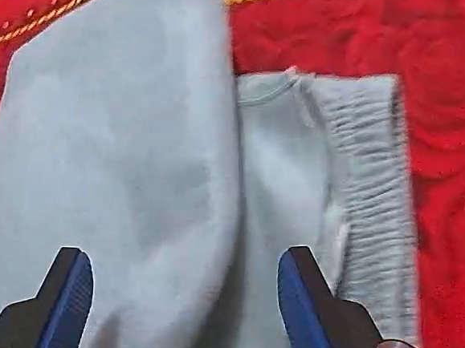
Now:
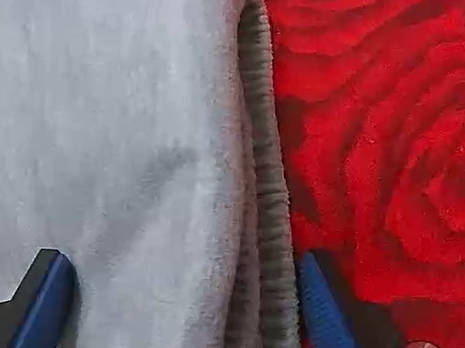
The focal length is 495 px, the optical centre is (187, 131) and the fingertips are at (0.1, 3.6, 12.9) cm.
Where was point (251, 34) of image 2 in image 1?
[393, 119]
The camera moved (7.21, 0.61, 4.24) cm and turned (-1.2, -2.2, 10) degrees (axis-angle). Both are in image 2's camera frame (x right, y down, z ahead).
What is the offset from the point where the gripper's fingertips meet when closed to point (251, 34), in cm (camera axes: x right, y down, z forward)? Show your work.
Match in image 1: (393, 119)
Lens distortion: too large to triangulate
Estimated depth ≈ 14.6 cm
Right of the camera = (x - centre x) * depth / focal length = (251 - 187) * 14.6 / 495 = 1.9 cm
Down from the camera = (y - centre y) * depth / focal length = (34 - 131) * 14.6 / 495 = -2.9 cm
From the fingertips = (right, down, depth) - fingertips = (1.9, -2.9, 14.6) - (0.1, 3.6, 12.9) = (1.8, -6.5, 1.7) cm
If I closed now, would that point be between the fingertips? no
